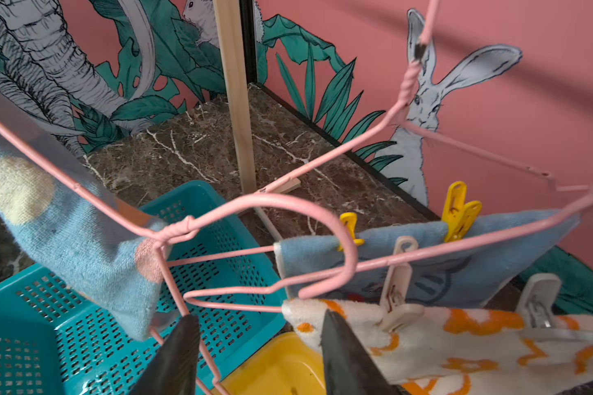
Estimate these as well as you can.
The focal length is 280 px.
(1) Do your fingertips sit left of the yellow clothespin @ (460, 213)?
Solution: yes
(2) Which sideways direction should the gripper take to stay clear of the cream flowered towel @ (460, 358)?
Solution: left
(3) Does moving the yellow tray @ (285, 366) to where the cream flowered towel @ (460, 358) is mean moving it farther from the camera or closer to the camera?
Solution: closer
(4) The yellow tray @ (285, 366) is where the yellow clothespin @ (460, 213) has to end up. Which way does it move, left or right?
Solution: left
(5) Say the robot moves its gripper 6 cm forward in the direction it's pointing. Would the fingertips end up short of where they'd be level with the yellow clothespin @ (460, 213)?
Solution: yes
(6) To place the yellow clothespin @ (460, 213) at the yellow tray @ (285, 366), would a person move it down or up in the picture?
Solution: down
